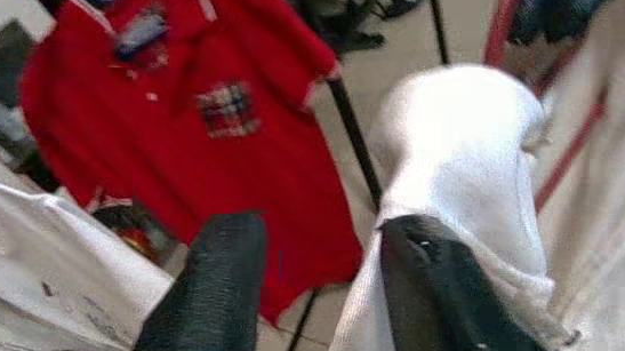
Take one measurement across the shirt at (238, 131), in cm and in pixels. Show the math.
True size ≈ 55.7 cm
Edges: (58, 21), (343, 195)
Size in the image = sqrt((343 - 58)^2 + (195 - 21)^2) = 334 px
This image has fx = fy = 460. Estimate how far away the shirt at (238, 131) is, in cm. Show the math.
Distance = focal length * true size / size in the image = 460 * 55.7 / 334 = 76.7 cm
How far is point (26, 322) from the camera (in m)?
0.531
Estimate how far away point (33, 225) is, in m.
0.407
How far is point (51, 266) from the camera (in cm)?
48.1
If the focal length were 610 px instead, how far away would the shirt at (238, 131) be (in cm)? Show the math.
Distance = focal length * true size / size in the image = 610 * 55.7 / 334 = 101.7 cm
